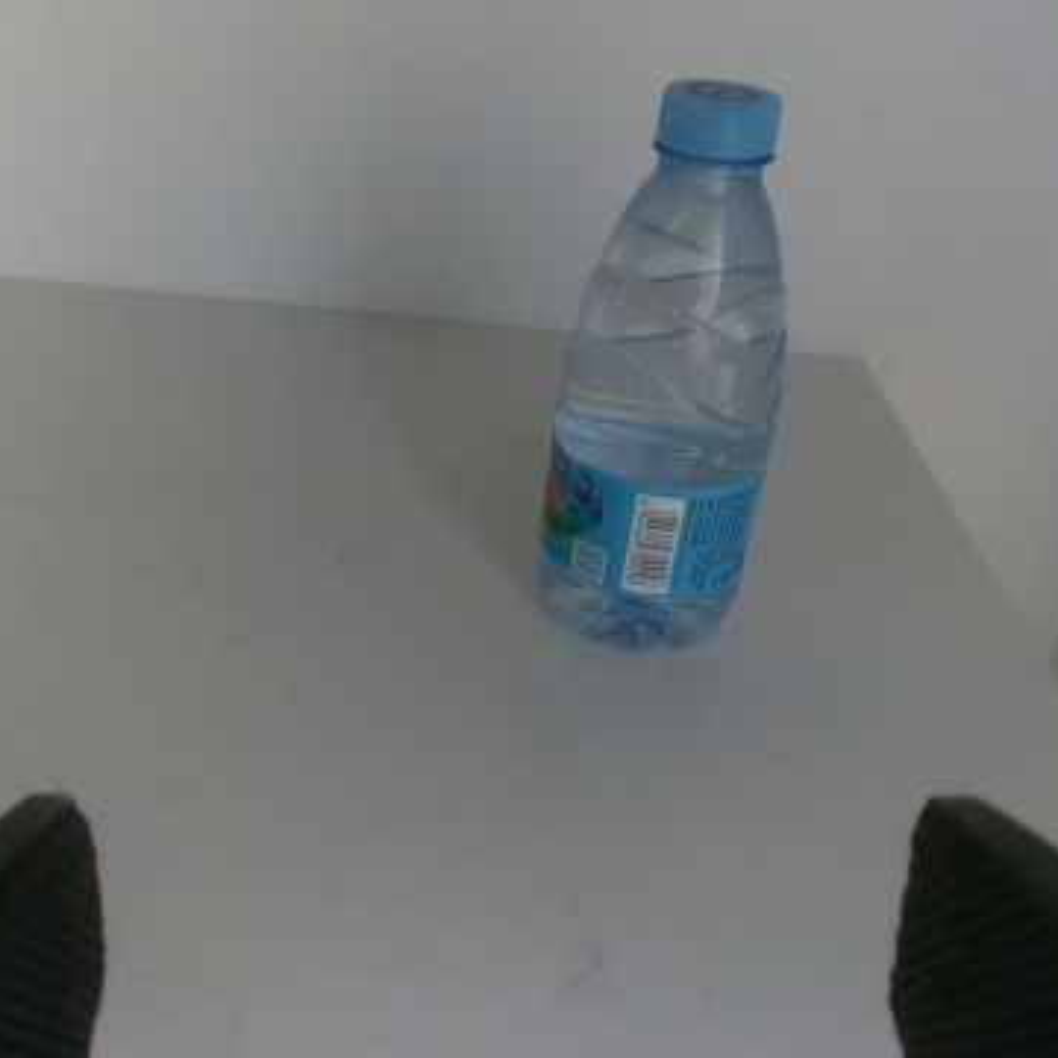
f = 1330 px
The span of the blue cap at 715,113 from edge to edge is 2.1 centimeters.
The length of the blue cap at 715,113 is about 3.1 centimeters.
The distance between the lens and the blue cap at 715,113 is 34.5 centimeters.
